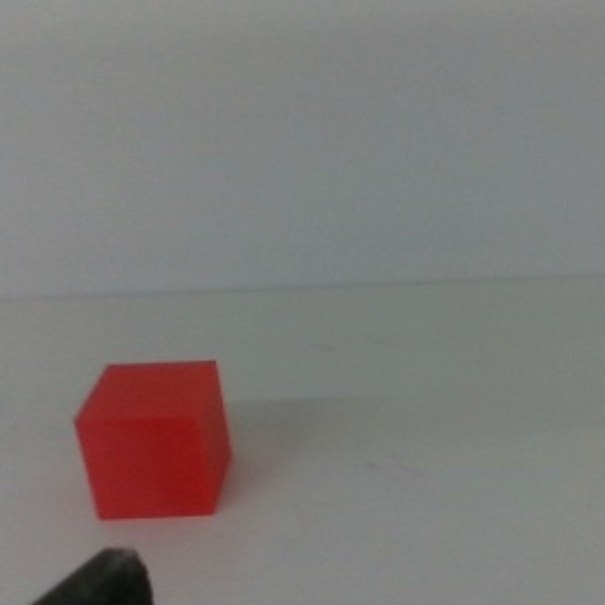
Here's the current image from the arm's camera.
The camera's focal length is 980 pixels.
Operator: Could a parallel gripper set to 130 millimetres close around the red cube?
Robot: yes
